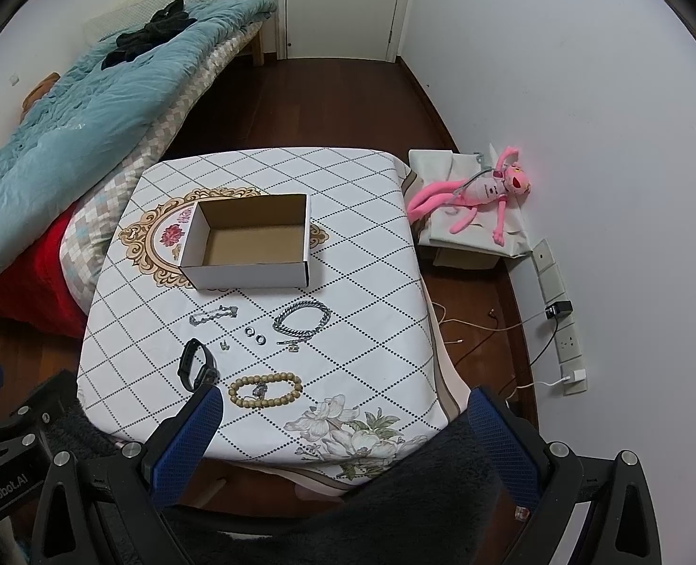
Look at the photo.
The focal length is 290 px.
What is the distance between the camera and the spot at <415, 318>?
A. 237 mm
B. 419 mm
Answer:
B
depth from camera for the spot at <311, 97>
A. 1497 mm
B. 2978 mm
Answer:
A
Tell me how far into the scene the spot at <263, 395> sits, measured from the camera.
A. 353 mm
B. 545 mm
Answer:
A
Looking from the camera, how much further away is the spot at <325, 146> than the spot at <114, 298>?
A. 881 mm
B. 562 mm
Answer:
A
